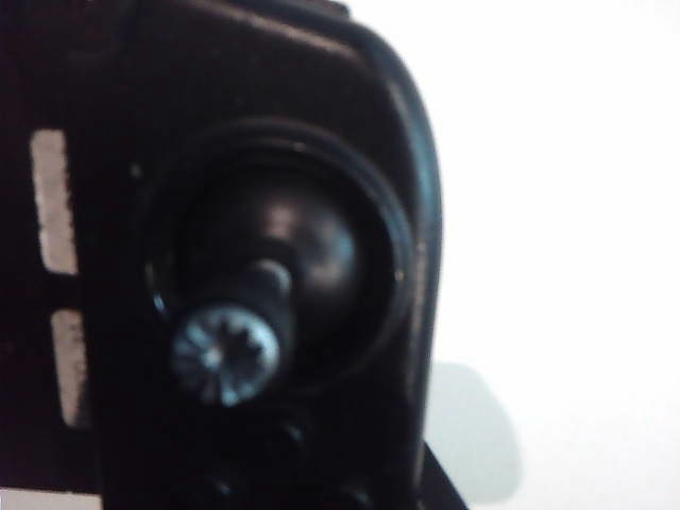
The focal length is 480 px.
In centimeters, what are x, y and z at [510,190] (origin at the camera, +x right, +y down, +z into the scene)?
(3.3, -1.2, 9.6)

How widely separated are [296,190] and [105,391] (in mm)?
41

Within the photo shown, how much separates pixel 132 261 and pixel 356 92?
38 millimetres

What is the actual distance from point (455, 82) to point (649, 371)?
0.251 feet

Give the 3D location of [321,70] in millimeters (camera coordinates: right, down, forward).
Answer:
(-3, -24, 64)

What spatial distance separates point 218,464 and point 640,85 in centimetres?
9.8

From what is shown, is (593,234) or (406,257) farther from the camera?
(593,234)

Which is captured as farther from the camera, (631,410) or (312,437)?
(631,410)

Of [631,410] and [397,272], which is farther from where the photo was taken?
[631,410]

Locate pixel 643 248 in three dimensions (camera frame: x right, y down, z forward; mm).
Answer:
(60, -1, 99)

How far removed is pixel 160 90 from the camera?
62 millimetres

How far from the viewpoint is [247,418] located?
71mm

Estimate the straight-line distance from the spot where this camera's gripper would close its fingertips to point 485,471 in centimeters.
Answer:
5.1

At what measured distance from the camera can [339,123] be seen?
0.215 ft

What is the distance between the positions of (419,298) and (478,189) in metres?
0.035

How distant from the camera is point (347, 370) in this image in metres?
0.072

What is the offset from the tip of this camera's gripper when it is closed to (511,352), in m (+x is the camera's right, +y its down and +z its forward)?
(0.046, -0.015, 0.012)

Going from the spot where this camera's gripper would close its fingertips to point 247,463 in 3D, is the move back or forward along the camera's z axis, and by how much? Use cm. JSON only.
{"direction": "back", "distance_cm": 2.2}

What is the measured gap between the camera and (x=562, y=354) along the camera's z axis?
0.107 m

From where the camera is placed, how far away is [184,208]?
6.5cm

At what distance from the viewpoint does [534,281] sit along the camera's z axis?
0.102 meters

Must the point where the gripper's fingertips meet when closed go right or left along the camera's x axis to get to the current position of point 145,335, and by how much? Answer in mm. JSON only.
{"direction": "left", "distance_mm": 19}

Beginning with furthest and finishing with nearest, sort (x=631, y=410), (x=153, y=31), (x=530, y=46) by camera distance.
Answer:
(x=631, y=410) > (x=530, y=46) > (x=153, y=31)

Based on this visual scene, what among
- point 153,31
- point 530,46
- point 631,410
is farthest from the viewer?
point 631,410

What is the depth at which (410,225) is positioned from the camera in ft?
0.225

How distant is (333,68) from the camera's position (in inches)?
2.52
